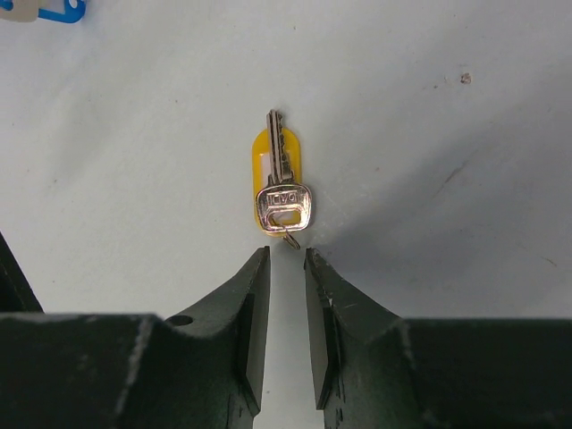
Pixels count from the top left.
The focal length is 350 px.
The sideways correction needed to align the end effector with the silver key at [284, 196] is 0.1 cm left.
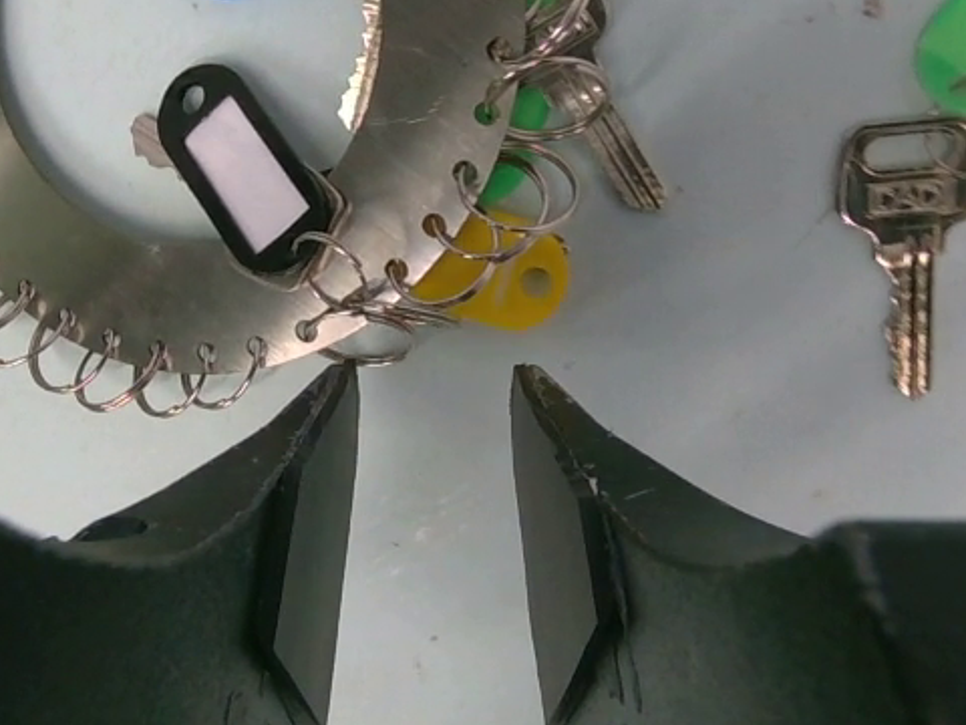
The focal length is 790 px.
The sideways correction needed to align the end effector with the metal key at [906, 210] is 8.9 cm right.
